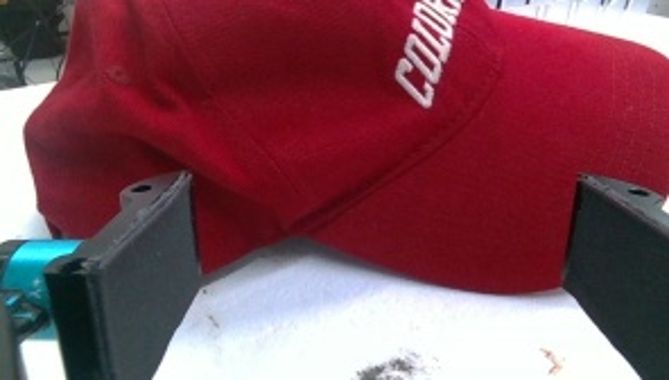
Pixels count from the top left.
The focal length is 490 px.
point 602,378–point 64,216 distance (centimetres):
20
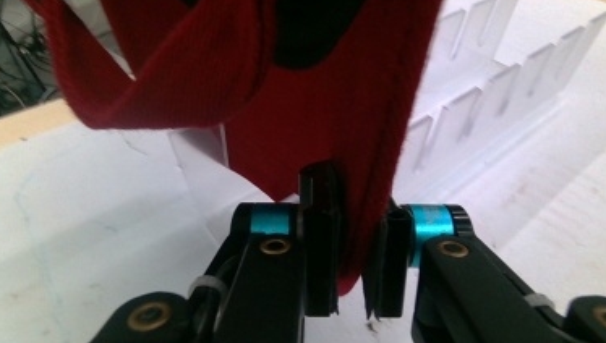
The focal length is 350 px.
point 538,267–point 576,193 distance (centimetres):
7
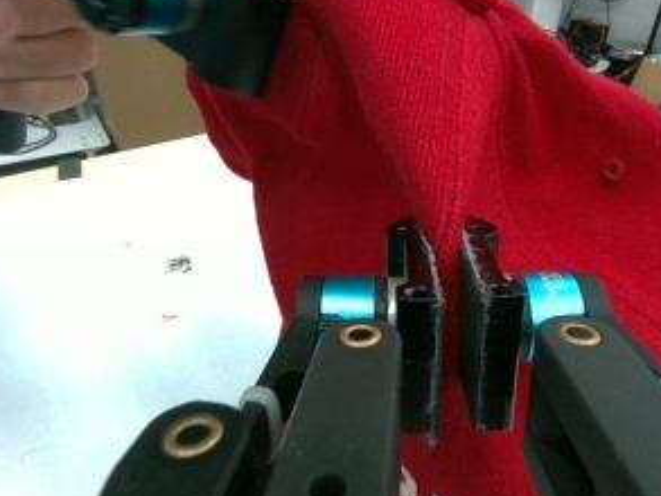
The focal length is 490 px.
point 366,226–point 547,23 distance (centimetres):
325
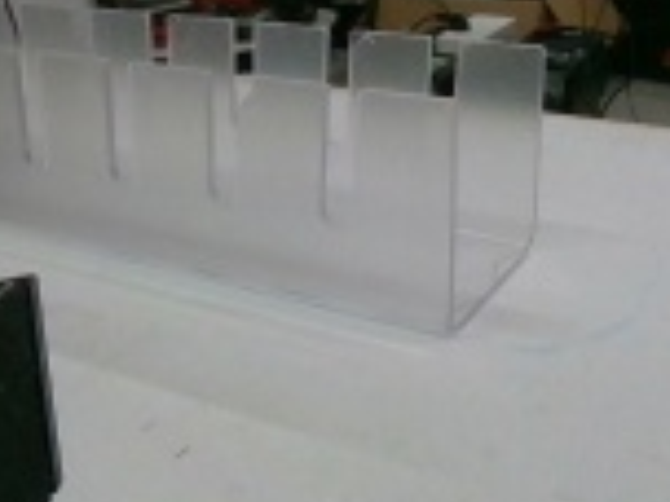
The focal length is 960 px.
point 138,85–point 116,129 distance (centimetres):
2
